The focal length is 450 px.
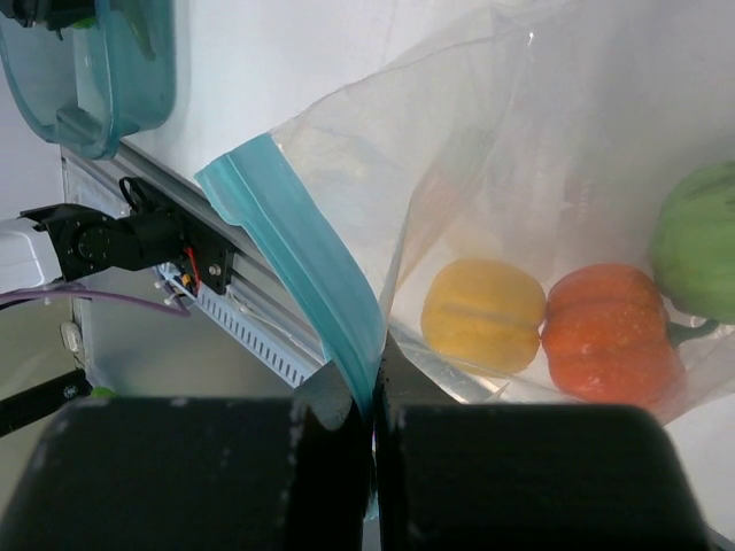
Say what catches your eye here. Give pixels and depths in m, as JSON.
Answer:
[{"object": "yellow pepper", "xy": [482, 313], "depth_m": 0.274}, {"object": "orange pumpkin", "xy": [609, 333], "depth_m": 0.242}]

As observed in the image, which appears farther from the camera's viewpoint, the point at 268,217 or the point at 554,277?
the point at 554,277

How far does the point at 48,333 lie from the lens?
0.83m

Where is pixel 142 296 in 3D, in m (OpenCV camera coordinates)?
(-0.335, 0.026, 0.651)

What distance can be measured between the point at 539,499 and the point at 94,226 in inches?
20.18

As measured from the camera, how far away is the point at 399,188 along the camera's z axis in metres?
0.36

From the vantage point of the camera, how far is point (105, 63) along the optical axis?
1.379ft

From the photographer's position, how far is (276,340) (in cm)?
49.6

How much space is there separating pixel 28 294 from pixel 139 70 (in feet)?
0.80

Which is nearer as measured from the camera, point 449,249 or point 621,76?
point 621,76

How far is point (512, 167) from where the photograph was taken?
0.31m

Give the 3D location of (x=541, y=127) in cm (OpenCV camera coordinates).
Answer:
(10.8, -9.6, 28.5)

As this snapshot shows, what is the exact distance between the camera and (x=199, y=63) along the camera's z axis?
0.45 meters

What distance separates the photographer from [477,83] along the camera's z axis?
0.992ft

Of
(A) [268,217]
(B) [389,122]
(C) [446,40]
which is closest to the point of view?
(A) [268,217]

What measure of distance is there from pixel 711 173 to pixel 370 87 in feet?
0.76

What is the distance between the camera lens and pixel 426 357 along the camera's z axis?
0.38 m

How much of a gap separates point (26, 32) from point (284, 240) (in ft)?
2.31
